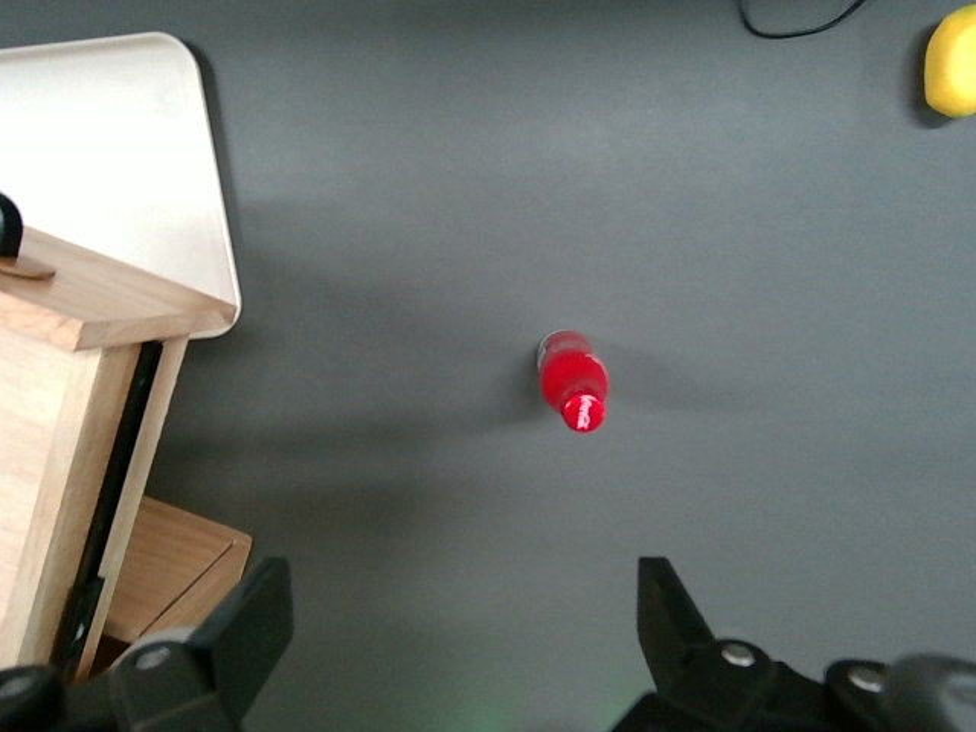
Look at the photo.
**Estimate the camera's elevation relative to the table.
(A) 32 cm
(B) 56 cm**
B

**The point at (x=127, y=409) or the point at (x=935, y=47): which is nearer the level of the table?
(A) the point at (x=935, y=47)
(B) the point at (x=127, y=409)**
A

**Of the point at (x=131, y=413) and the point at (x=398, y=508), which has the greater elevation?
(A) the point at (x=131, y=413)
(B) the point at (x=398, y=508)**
A

